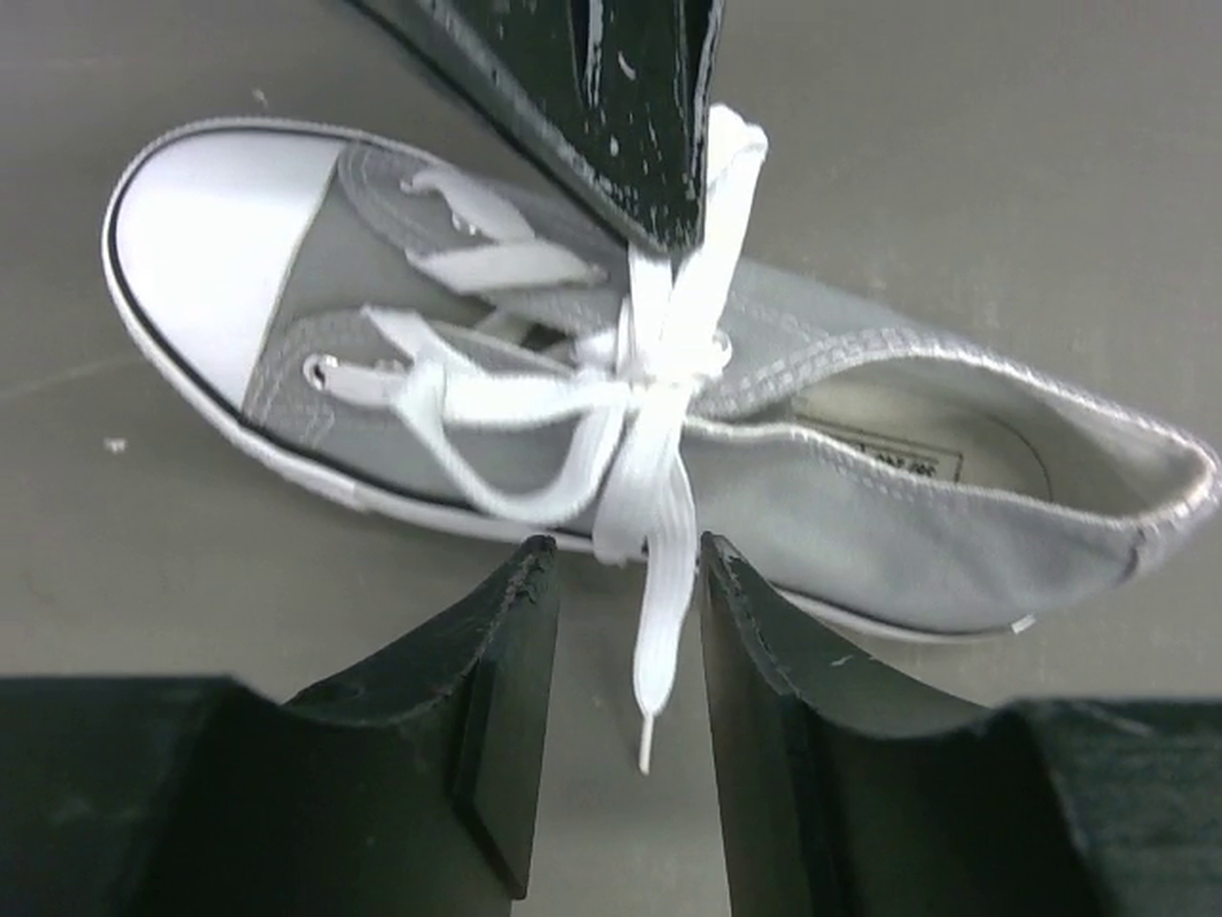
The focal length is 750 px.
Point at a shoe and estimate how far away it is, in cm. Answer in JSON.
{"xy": [405, 329], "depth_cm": 16.5}
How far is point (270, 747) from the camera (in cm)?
4.2
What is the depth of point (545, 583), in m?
0.13
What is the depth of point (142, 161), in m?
0.18
